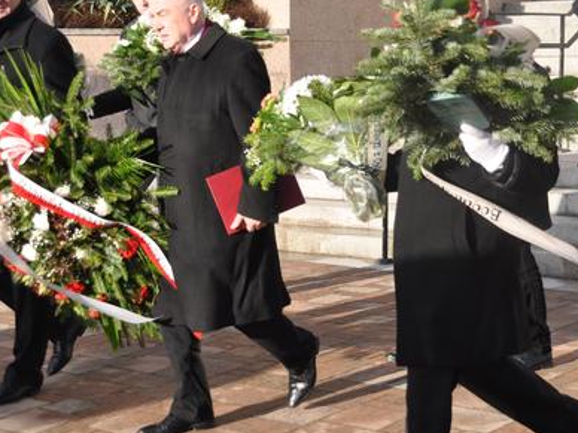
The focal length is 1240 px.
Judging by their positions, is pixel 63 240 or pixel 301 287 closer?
pixel 63 240

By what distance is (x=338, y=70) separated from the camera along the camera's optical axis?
13.7 m

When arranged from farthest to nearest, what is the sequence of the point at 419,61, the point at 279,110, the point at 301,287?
1. the point at 301,287
2. the point at 279,110
3. the point at 419,61

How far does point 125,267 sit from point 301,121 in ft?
4.04

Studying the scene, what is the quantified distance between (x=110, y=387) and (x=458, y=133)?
2.87m

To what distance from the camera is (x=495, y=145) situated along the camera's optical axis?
3686mm

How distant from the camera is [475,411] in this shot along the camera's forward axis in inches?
212

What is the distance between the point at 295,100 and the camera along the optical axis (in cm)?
433

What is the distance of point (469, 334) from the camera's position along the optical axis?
154 inches

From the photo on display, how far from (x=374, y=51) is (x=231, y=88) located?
120 cm

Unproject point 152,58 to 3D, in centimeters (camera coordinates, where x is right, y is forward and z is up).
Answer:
(-62, 572, 72)

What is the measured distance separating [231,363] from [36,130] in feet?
6.05

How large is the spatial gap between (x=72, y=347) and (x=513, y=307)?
9.36 ft

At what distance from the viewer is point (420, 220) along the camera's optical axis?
13.0 feet

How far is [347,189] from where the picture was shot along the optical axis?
3.99m

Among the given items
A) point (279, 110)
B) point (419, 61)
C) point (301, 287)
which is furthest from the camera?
point (301, 287)

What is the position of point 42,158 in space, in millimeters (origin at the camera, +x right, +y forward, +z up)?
(-999, 5101, 237)

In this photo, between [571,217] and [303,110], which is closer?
[303,110]

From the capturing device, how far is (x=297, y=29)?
523 inches

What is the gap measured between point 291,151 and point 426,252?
2.06ft

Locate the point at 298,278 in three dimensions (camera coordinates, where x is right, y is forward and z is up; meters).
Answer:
(0.07, 8.58, -0.43)

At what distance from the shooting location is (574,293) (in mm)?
7813

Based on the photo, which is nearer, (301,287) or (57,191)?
(57,191)
